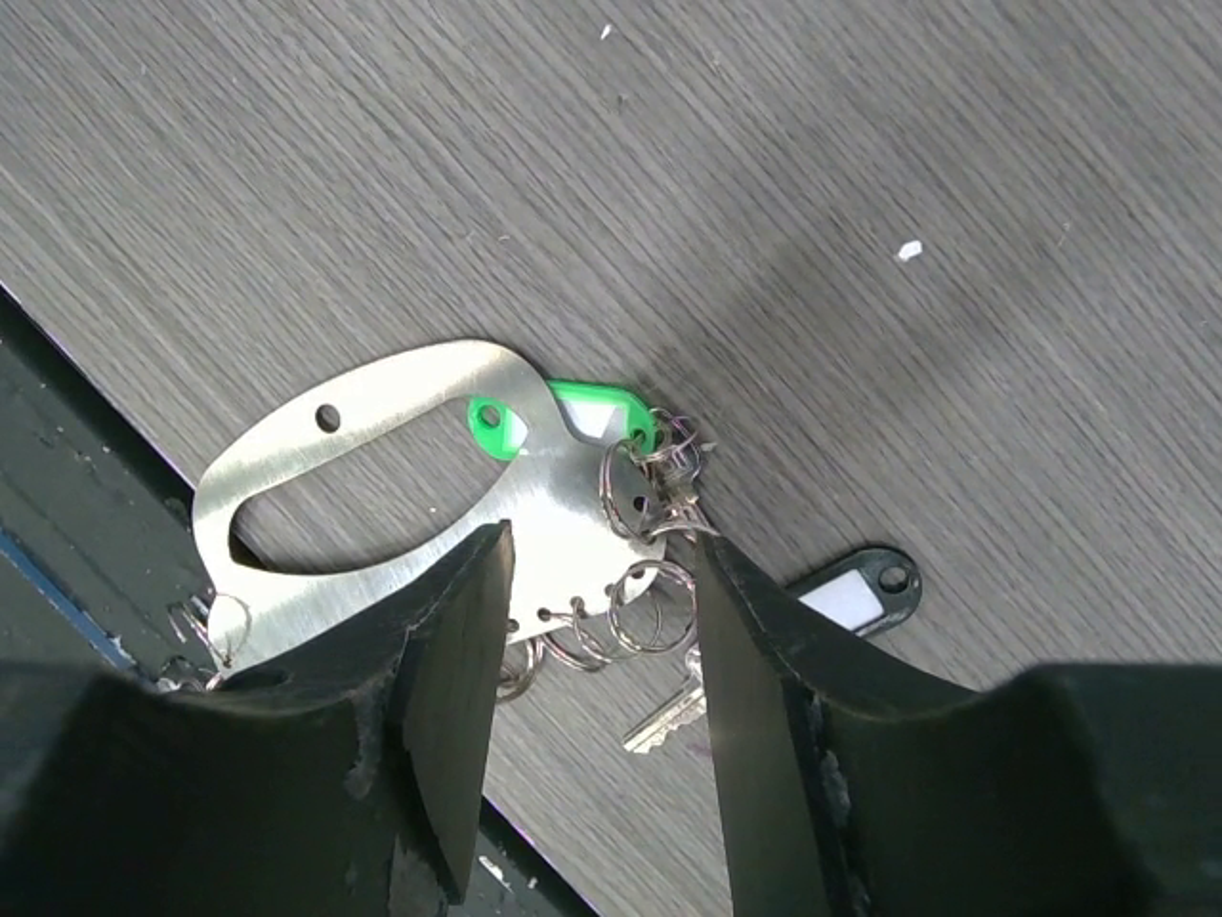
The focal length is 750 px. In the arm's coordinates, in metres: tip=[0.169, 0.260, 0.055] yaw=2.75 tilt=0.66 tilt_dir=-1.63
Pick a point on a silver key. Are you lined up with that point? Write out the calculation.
Silver key: at (684, 707)
Where the gripper would land if lowered straight down: (640, 491)
Offset right in the picture ≈ 0.013 m
Offset up in the picture ≈ -0.062 m
Picture right, in the arm's axes = (cos(yaw), sin(yaw)) = (cos(2.75), sin(2.75)) = (-0.924, 0.382)
Picture up, in the arm's axes = (-sin(yaw), cos(yaw)) = (-0.382, -0.924)
Move = offset right × picture right + offset up × picture up = 0.013 × (-0.924, 0.382) + (-0.062) × (-0.382, -0.924) = (0.012, 0.062) m
Goal = tip + move = (0.169, 0.260) + (0.012, 0.062) = (0.181, 0.322) m
Length of the move = √(0.012² + 0.062²) = 0.063 m
Lined up (within 0.02 m)? 0.063 ≥ 0.02, so no
